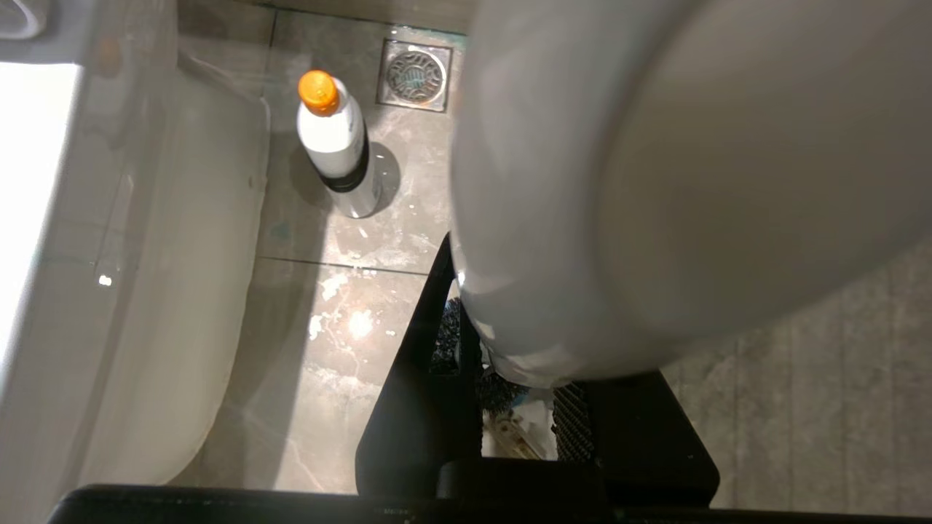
For a 15 centimetres opening, is the floor drain narrow enough? Format: JSON
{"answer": true}
Check which of the floor drain and the orange cap is farther from the camera. Format: JSON
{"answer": "floor drain"}
